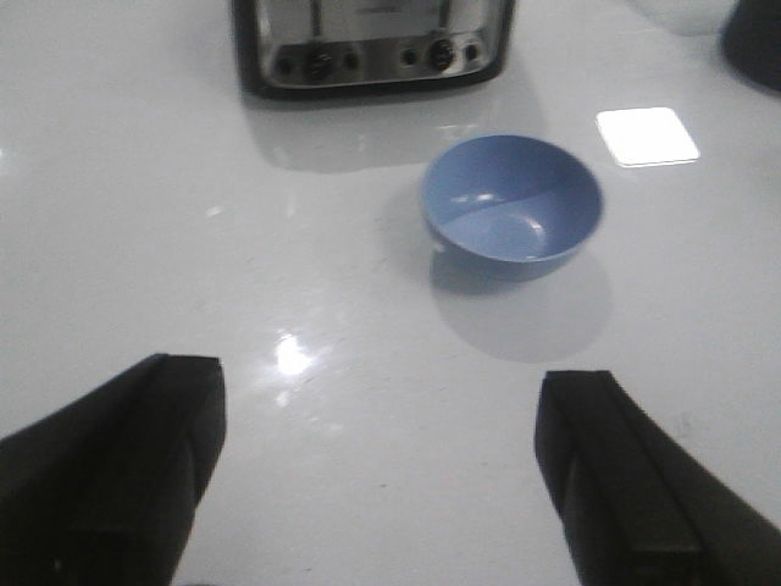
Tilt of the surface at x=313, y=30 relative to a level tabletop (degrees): 90 deg
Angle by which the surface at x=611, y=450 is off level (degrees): 31 deg
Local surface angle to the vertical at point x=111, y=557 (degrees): 64 deg
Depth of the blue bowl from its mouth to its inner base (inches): 2.1in
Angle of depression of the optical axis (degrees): 53 deg
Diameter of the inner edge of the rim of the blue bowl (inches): 5.1in
